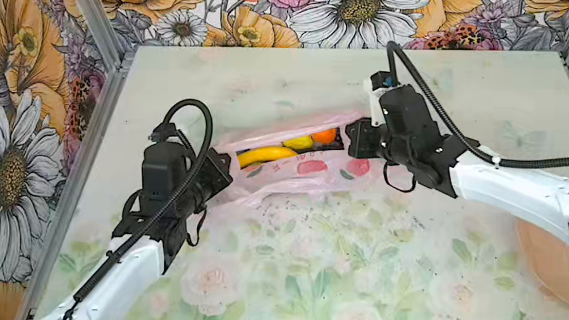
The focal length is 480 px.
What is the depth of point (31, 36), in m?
0.928
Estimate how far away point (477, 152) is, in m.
0.642
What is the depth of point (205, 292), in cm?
86.2
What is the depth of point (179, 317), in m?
0.831
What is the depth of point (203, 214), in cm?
77.3
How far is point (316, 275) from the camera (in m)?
0.881
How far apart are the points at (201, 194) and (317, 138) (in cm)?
30.9
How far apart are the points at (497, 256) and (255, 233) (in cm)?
46.1
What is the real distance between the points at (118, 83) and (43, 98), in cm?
24.7
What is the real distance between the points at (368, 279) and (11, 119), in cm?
70.9
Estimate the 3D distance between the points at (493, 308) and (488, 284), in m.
0.041
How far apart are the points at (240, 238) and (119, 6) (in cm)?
64.0
